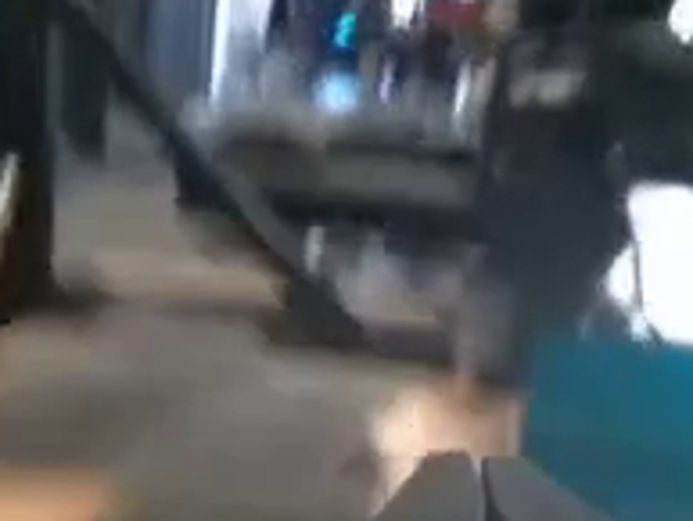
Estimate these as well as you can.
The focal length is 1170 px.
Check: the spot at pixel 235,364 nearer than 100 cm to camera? Yes
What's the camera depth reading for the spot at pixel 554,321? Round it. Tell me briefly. Maybe 76 cm.
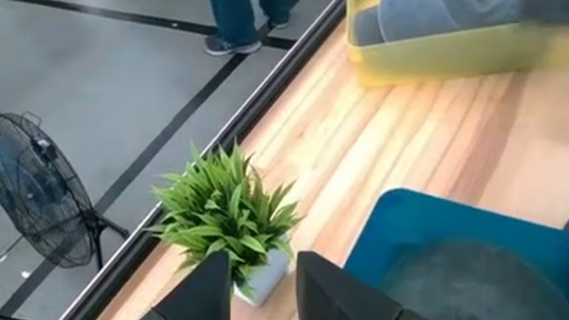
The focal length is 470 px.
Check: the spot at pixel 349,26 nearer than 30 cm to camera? No
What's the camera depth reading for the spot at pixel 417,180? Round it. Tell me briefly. Maybe 52 cm.
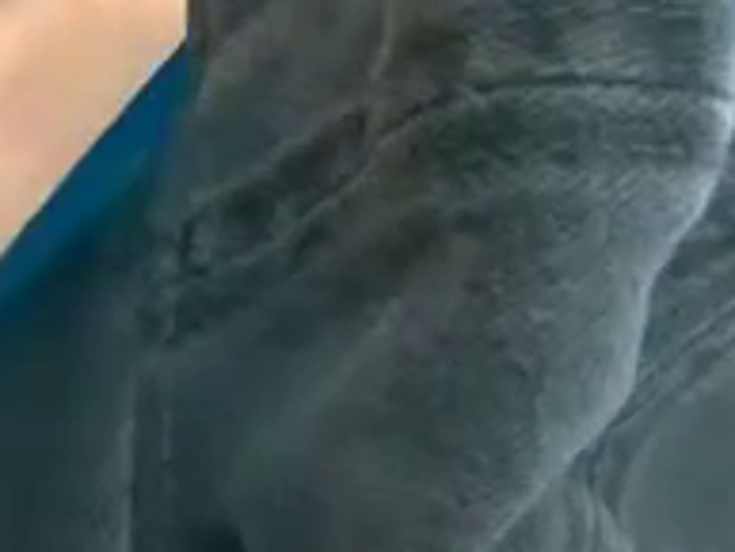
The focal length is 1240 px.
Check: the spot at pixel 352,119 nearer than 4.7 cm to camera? No
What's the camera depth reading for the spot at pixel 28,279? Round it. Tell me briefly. Maybe 16 cm.
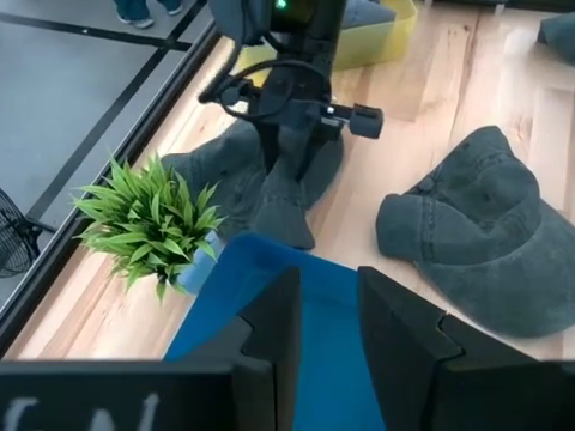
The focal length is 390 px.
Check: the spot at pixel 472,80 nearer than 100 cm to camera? Yes
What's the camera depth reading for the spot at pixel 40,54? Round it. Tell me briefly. Maybe 235 cm.
